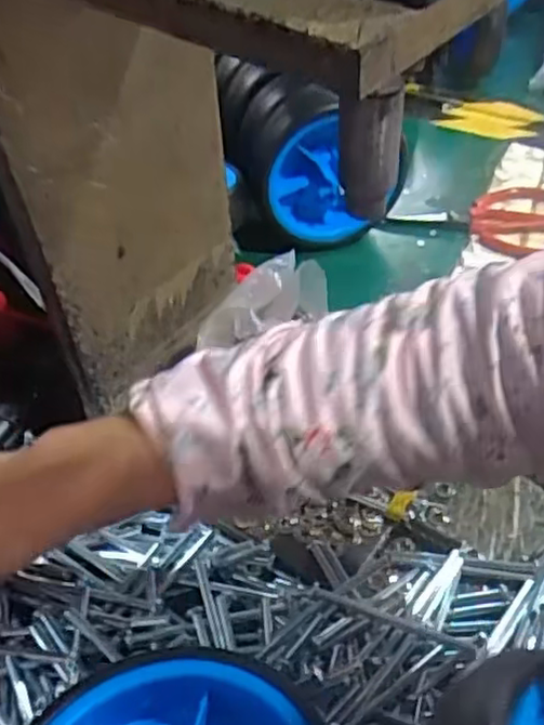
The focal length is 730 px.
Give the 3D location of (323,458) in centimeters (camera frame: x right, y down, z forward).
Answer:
(2.5, 4.5, 33.9)

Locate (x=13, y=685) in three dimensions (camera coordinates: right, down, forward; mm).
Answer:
(-132, 168, 382)

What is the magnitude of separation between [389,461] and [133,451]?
0.398ft

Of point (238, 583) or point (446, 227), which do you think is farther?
point (446, 227)

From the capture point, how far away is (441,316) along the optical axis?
32.0 cm

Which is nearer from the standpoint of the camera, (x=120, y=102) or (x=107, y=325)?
(x=120, y=102)

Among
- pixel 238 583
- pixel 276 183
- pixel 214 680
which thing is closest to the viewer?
pixel 214 680

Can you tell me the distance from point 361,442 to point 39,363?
299mm

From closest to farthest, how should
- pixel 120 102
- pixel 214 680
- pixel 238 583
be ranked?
pixel 214 680 → pixel 120 102 → pixel 238 583

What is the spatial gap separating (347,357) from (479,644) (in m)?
0.188

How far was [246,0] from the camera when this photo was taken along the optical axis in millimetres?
226

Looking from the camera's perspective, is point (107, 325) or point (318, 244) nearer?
point (107, 325)

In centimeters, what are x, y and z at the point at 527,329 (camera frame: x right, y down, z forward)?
(10.7, -1.4, 29.8)

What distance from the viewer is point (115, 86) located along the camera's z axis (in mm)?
378

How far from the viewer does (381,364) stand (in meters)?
0.321

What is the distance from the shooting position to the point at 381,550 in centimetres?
44.3

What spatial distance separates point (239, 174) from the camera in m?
0.624

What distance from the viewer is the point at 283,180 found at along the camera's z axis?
62.7 centimetres

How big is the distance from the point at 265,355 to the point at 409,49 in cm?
15.7

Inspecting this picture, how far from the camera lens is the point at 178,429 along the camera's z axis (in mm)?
335

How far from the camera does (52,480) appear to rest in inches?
13.80

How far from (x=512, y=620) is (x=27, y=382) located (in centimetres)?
36.9

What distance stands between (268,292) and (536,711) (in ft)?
1.209
